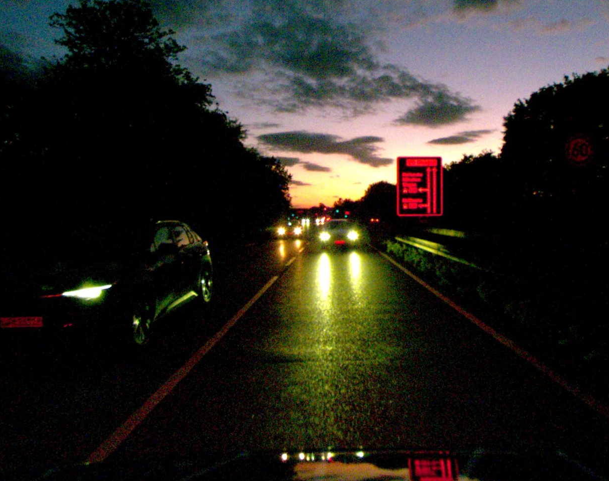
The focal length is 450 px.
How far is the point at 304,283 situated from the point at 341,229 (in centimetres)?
1249

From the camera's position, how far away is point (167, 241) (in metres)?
7.26

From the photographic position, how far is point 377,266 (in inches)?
586

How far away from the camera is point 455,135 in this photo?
24372mm

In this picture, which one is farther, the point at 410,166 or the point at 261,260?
the point at 410,166

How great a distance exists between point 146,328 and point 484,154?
2144 inches

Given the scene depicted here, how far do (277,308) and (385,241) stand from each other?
15135 millimetres

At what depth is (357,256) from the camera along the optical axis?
18.7 metres

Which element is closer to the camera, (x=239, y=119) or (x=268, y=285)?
(x=268, y=285)

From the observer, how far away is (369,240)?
30.0 meters

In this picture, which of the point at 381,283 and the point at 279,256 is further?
the point at 279,256

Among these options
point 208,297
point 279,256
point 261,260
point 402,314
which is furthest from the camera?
point 279,256

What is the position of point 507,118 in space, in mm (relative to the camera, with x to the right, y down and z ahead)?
(17406, -10377, 37614)

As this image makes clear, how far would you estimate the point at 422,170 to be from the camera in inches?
969

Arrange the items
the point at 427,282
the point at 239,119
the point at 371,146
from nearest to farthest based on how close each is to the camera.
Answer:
the point at 427,282 → the point at 371,146 → the point at 239,119

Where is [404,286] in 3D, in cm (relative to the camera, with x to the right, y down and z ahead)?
(237, 109, 1072)

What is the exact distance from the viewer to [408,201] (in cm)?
2474

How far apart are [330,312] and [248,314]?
1472 mm

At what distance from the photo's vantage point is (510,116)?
37.5 metres

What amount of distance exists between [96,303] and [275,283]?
22.6 feet

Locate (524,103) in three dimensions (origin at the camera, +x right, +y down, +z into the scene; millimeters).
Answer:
(17770, -11048, 35412)

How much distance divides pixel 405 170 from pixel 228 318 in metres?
18.8

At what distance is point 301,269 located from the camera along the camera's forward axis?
14.9 metres
